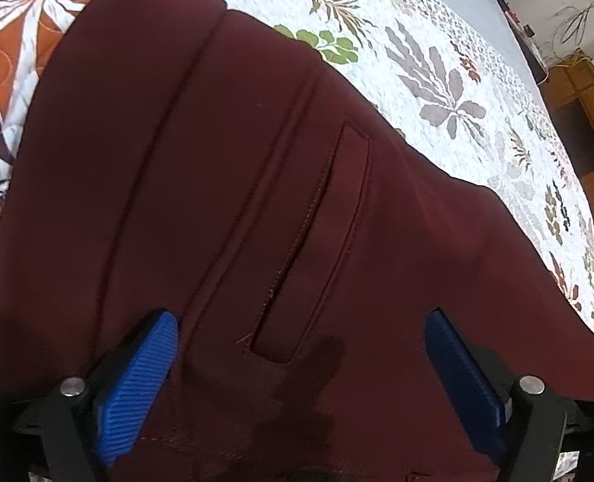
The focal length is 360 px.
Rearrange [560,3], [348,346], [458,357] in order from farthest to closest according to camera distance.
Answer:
[560,3], [348,346], [458,357]

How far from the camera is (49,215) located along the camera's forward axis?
0.09m

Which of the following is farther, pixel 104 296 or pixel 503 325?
pixel 503 325

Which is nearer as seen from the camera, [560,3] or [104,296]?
[104,296]

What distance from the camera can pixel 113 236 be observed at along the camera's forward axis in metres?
0.09

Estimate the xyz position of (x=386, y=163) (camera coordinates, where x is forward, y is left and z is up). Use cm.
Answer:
(16.2, -4.1, 3.6)

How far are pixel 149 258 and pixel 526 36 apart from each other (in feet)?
7.33

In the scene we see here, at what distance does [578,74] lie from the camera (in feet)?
5.13

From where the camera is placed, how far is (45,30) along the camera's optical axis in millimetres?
111

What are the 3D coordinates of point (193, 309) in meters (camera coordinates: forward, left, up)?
(0.111, 0.033, -0.022)

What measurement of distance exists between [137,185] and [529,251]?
1.002 feet

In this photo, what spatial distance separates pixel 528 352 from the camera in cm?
23.2

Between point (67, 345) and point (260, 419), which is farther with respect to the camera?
point (260, 419)

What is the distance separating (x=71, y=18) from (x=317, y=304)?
0.557 feet

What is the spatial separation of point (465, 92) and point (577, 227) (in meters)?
0.38

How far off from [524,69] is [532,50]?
38.32 inches

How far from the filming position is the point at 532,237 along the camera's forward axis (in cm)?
36.6

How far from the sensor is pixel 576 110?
1555 mm

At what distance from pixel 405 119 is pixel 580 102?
2.14 metres

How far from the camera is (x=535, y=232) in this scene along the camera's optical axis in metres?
0.38

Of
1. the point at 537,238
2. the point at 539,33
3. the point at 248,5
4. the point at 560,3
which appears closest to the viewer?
the point at 248,5

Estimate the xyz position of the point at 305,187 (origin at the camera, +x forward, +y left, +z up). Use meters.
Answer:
(0.129, -0.003, 0.019)

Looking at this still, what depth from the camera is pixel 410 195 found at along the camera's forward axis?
170 millimetres
